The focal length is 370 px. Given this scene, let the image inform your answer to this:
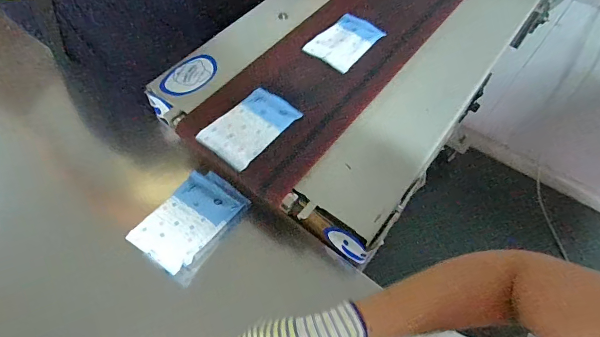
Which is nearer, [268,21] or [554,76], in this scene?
[268,21]

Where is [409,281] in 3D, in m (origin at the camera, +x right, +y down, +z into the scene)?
(0.144, 0.149, 0.491)

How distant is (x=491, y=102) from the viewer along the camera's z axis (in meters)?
1.48

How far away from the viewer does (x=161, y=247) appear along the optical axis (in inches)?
19.37

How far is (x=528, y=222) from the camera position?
4.489 ft

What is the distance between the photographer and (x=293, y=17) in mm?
682

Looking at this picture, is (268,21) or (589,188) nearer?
(268,21)

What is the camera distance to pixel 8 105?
903mm

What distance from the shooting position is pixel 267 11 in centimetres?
69.2

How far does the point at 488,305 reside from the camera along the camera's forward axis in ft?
1.23

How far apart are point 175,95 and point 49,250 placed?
60.2 centimetres

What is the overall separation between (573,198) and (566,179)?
12.7cm

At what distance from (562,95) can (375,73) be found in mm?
1014

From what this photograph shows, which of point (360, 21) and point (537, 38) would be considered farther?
point (537, 38)

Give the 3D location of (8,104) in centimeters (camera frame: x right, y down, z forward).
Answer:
(-70.7, -15.7, 90.2)

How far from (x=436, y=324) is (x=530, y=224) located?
46.57 inches

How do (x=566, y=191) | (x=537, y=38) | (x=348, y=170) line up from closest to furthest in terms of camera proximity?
(x=348, y=170) → (x=537, y=38) → (x=566, y=191)

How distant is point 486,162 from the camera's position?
1.42 metres

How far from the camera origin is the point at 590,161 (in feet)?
4.60

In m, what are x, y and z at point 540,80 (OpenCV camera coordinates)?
(0.827, -0.302, 1.279)

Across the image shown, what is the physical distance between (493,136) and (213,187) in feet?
4.70

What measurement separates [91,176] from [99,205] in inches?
3.11

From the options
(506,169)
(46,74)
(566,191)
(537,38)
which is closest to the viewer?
(46,74)
